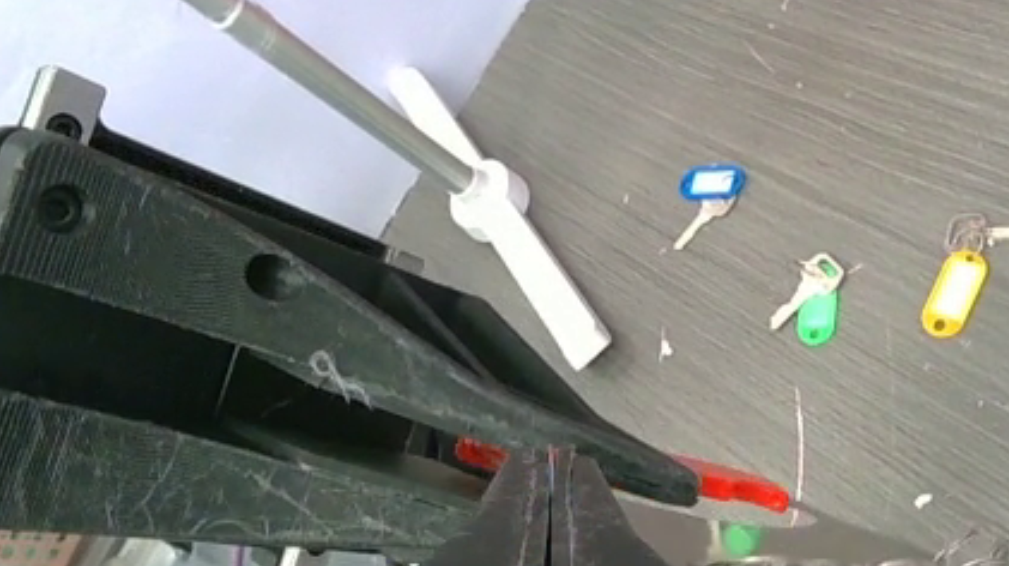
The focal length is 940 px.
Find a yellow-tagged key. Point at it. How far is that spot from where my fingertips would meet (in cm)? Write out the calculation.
Where the fingertips would meet: at (550, 471), depth ≈ 14.9 cm
Yellow-tagged key: at (964, 274), depth ≈ 49.5 cm
Forward = object depth − fingertip depth = 49.5 − 14.9 = 34.6 cm
Right of the fingertips ≈ 21.3 cm
Down from the fingertips ≈ -6.2 cm
Distance = √(forward² + right² + down²) = √(34.6² + 21.3² + (-6.2)²) = 41.1 cm
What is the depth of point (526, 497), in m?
0.12
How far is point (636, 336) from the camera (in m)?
0.62
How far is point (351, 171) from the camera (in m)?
0.84
